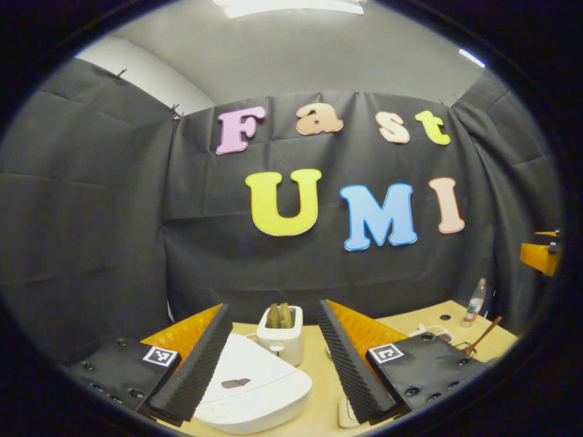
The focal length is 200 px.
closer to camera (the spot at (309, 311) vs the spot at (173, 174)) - The spot at (309, 311).
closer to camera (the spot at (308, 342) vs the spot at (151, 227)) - The spot at (308, 342).
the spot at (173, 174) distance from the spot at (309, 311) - 1161 millimetres.
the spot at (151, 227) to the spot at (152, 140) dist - 627 millimetres.
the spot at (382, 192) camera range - 848 millimetres.
